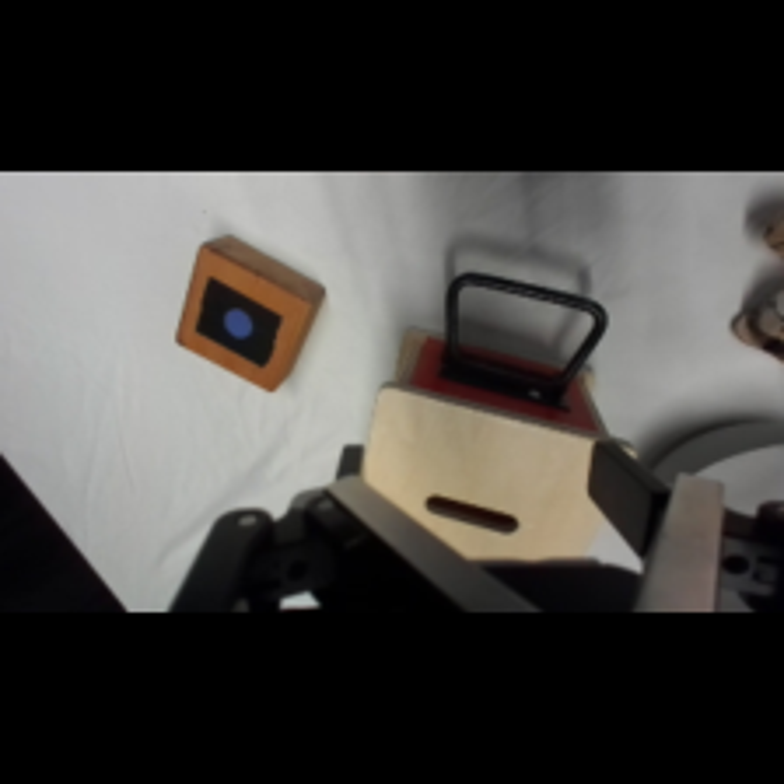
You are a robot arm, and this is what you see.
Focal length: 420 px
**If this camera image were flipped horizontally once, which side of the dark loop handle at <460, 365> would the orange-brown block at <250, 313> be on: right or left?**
right

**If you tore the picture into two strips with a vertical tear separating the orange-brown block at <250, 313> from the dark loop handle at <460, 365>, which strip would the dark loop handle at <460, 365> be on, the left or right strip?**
right

